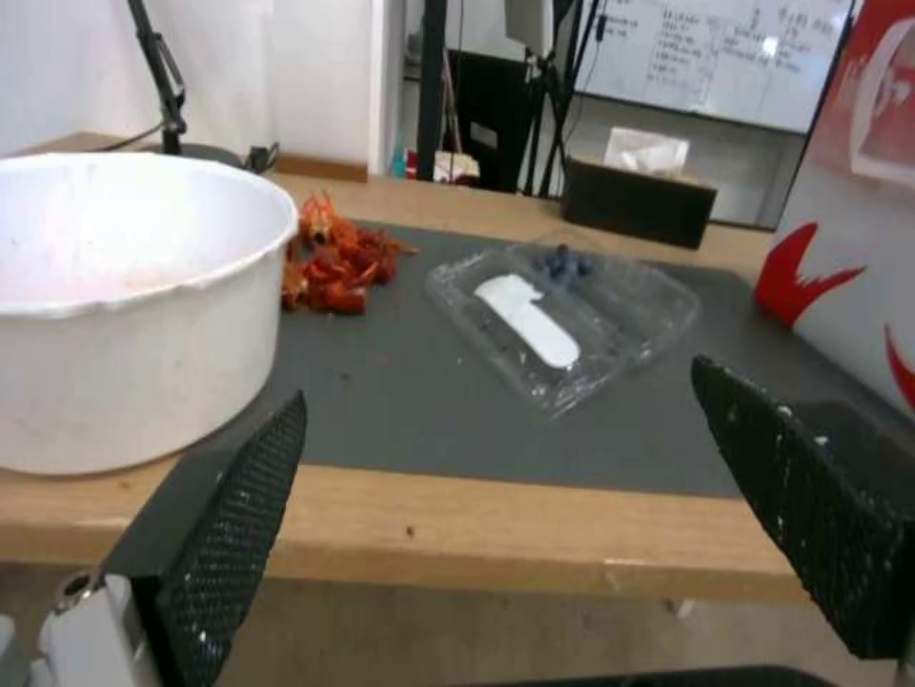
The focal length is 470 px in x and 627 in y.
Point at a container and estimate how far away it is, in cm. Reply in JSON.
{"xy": [141, 259], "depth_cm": 39.1}
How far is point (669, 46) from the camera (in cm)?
251.0
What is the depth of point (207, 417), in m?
0.285
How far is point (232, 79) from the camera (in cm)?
76.3
